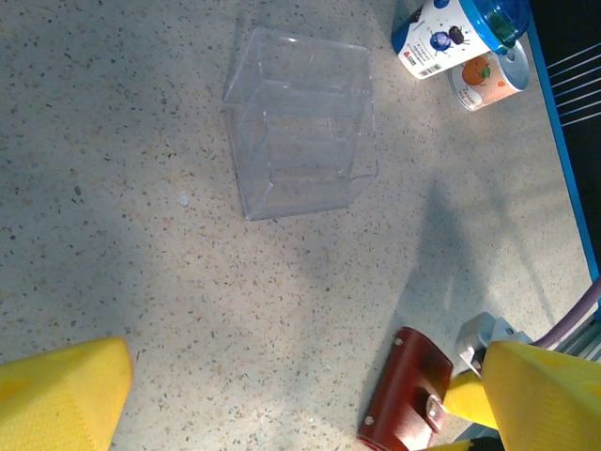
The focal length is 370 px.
**Question:** how far away is the red card holder at (404, 395) from the camera in this shot
Use a full sentence.
**Answer:** The camera is separated from the red card holder at (404, 395) by 30.6 centimetres.

**Question:** Is point (218, 397) out past 58 centimetres from the camera? True or false?
**Answer:** false

**Question:** From where this photo was taken, how far away is the blue-lidded cup at (441, 33)? Use a full sentence.
**Answer:** Relative to the camera, the blue-lidded cup at (441, 33) sits at a depth of 36.1 centimetres.

**Question:** depth of point (535, 92)
Use a full sentence.
**Answer:** Relative to the camera, point (535, 92) sits at a depth of 60.8 centimetres.

**Question:** Point (274, 19) and the orange cup at (488, 75): which is further from the camera? Use a full sentence.
**Answer:** As for point (274, 19) and the orange cup at (488, 75), the farther away is the orange cup at (488, 75).

**Question:** Is point (43, 424) more distant from the camera than 10 centimetres? True or false?
**Answer:** false

**Question:** Work out whether point (514, 334) or point (418, 100) is the more distant one. Use a full sentence.
**Answer:** Depth comparison of point (514, 334) and point (418, 100): the farther is point (418, 100).

